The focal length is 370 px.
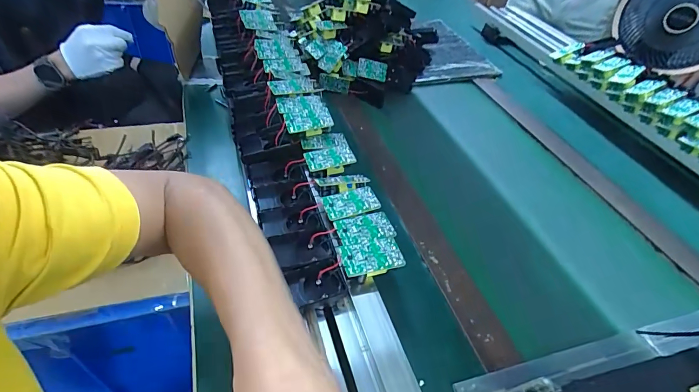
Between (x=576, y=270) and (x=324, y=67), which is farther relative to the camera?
(x=324, y=67)

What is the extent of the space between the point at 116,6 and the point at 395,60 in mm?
870

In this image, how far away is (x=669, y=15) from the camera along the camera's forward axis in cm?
84.2

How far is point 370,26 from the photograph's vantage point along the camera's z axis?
0.802m

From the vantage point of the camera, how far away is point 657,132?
2.239 ft

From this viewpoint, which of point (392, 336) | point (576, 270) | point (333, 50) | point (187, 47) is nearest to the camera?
point (392, 336)

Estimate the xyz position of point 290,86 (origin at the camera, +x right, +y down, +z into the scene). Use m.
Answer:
(-0.089, -0.165, 0.554)

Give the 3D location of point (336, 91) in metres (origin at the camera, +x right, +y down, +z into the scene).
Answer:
(-0.029, -0.217, 0.774)

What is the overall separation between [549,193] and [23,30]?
1077 millimetres

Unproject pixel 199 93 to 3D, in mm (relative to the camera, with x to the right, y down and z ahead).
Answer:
(-307, -211, 748)

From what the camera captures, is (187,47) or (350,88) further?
(187,47)

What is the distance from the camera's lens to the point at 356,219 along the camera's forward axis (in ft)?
1.372

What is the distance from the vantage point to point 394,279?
478 mm

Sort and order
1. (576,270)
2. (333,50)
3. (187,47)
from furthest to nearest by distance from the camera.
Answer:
(187,47)
(333,50)
(576,270)

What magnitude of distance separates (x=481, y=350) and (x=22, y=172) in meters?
0.446

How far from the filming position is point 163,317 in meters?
0.453

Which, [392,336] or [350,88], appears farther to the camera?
[350,88]

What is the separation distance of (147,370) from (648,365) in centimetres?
64.4

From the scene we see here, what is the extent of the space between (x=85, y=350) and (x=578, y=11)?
1560mm

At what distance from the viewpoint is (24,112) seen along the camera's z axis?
0.661 m

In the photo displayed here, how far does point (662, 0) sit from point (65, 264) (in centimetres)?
119.9

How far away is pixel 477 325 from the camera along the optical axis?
1.430ft

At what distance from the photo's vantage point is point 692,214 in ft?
2.028
